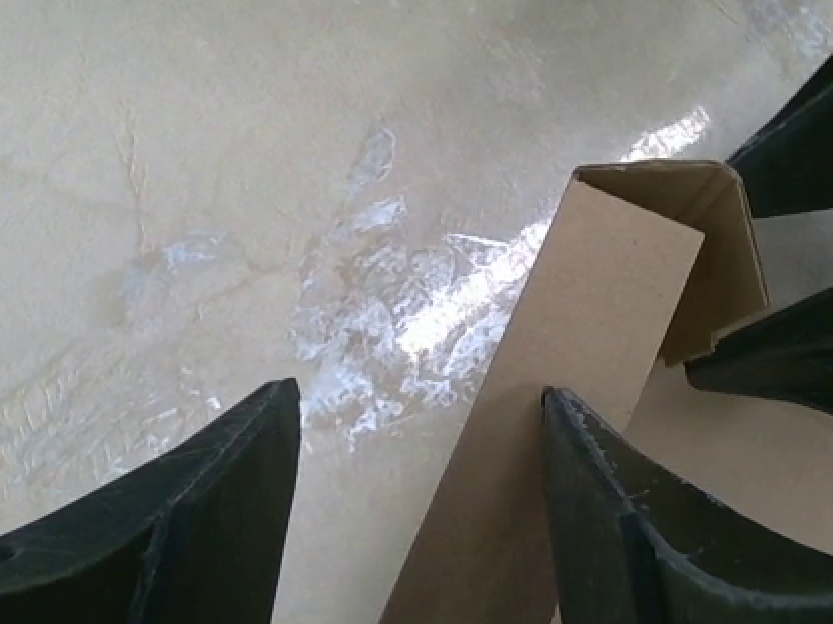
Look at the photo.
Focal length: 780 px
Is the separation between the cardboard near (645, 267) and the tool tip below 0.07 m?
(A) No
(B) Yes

(B)

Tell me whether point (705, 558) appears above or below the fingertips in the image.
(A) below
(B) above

(A)

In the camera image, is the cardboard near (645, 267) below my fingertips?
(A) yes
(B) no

(B)

